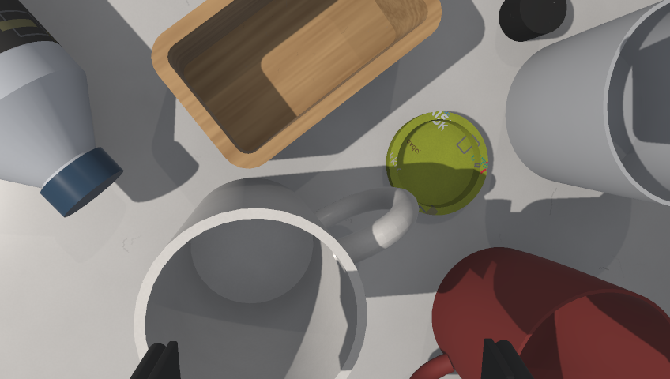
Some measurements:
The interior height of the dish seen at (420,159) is 0.7 centimeters.
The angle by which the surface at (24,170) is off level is 44°.
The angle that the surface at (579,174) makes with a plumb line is 3°.
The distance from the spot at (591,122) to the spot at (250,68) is 15.3 centimeters.
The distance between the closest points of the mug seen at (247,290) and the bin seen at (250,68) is 0.8 centimeters.
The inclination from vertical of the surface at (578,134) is 2°.
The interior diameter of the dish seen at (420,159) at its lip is 4.6 centimeters.
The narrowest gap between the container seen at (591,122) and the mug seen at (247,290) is 7.7 centimeters.
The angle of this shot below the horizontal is 79°.
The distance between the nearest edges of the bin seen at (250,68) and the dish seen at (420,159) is 3.1 centimeters.
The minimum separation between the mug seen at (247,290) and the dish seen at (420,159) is 2.7 centimeters.
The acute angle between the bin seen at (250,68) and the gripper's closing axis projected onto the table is 37°.
